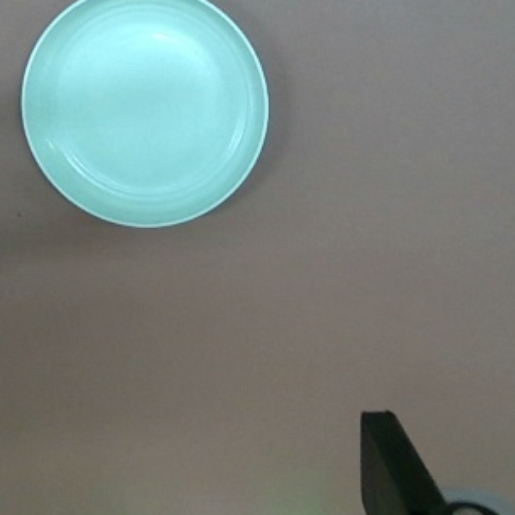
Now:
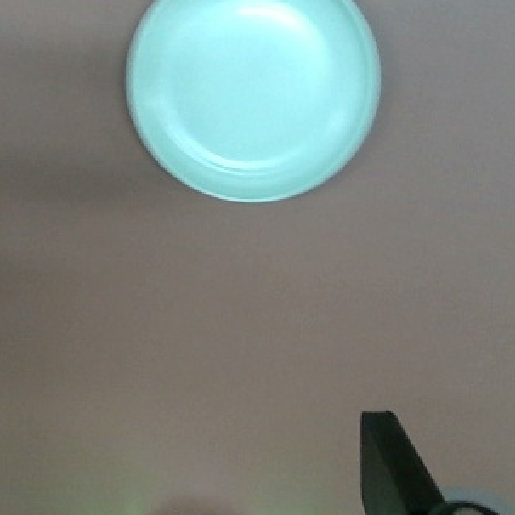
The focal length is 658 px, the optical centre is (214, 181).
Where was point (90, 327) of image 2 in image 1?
[50, 377]
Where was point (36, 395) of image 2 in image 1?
[14, 455]
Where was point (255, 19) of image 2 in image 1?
[135, 45]
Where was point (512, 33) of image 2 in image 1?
[391, 5]
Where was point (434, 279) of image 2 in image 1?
[376, 262]
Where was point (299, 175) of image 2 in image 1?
[214, 188]
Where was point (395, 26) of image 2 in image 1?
[274, 23]
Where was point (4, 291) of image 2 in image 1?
out of view
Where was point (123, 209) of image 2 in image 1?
[54, 256]
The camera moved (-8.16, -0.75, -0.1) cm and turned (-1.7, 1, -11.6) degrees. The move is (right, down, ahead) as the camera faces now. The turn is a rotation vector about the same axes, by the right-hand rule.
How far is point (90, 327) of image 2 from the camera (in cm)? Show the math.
In image 1: (50, 377)
Lens distortion: small
Without the rotation = (50, 377) rotated by (1.7, -1, 11.6) degrees = (5, 319)
Disparity in x = 5 - 90 = -85 px
Pixels from centre = 5 - 214 = -209 px
Depth = (focal length * move right - pixels from centre * move ahead) / disparity = (658 * (-8.16) - (-209) * (-0.1)) / (-85) = (-5369.28 - 20.9) / (-85) = -5390.18 / (-85) = 63.4 cm
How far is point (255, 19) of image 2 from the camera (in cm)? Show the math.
In image 1: (135, 45)
Lens distortion: small
Without the rotation = (135, 45) rotated by (1.7, -1, 11.6) degrees = (154, 10)
Disparity in x = 154 - 255 = -101 px
Pixels from centre = 154 - 214 = -60 px
Depth = (focal length * move right - pixels from centre * move ahead) / disparity = (658 * (-8.16) - (-60) * (-0.1)) / (-101) = (-5369.28 - 6) / (-101) = -5375.28 / (-101) = 53.2 cm
